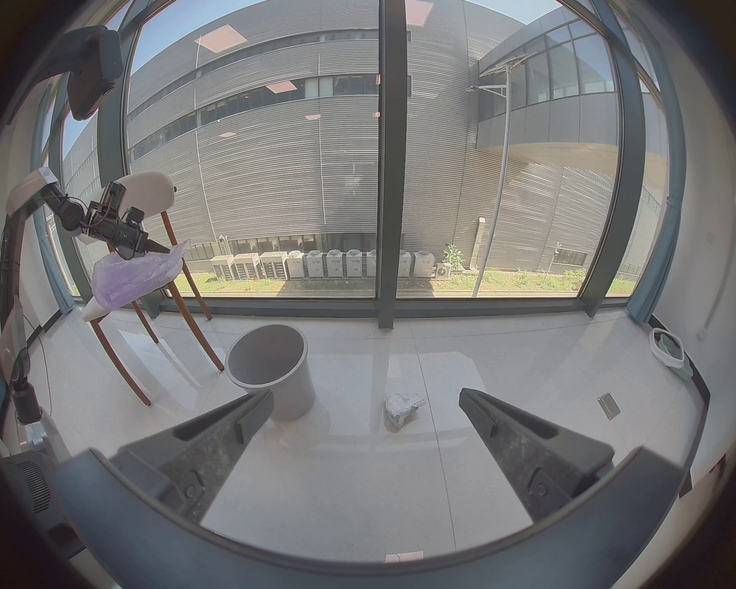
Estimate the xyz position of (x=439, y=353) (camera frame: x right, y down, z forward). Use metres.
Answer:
(0.290, 0.235, 0.761)

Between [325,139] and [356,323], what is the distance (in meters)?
0.786

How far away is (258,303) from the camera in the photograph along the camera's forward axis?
0.961 metres

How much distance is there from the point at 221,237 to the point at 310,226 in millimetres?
474

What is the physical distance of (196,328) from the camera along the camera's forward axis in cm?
55.0

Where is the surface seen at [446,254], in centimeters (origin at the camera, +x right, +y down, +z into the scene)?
(36.5, -18.9, 87.6)

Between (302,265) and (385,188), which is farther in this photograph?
(302,265)

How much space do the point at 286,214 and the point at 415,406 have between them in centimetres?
86.9

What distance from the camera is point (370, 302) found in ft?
3.203

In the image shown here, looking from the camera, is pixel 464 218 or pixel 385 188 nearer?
pixel 385 188

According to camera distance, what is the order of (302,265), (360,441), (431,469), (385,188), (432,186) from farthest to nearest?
(302,265) > (432,186) > (385,188) > (360,441) > (431,469)

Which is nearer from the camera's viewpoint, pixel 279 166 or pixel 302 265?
pixel 279 166

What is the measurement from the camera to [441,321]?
0.929 m

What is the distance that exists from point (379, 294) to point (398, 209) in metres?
0.331

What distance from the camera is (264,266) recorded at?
923 mm

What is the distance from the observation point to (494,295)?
991mm

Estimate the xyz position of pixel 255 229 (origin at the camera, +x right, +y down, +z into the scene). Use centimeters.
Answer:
(-51.6, -30.1, 82.3)

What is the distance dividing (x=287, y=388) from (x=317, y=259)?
1.996 ft

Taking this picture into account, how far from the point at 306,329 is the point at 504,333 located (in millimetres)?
946

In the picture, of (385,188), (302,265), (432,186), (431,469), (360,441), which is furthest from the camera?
(302,265)

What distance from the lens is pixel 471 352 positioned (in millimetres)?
756

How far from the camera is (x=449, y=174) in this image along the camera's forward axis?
689 millimetres

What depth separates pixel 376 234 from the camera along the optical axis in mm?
833
